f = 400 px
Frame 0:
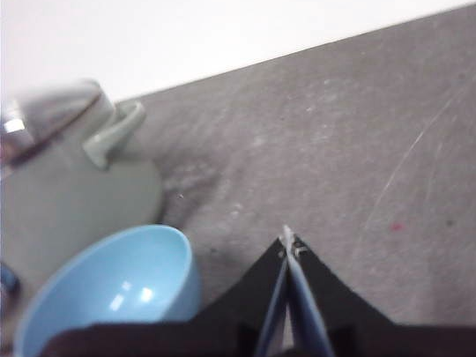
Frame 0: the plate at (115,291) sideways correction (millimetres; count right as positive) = -135
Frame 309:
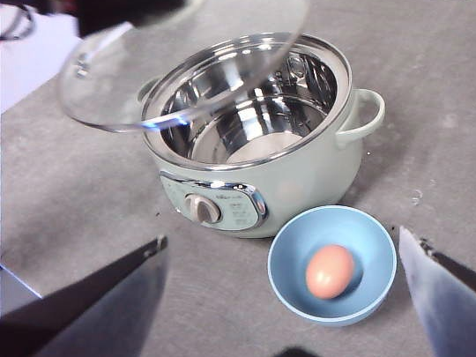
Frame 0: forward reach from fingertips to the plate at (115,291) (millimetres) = 140
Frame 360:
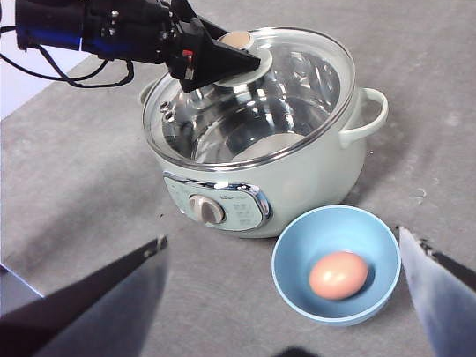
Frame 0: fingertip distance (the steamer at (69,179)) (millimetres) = 238
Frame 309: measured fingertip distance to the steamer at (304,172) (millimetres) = 250
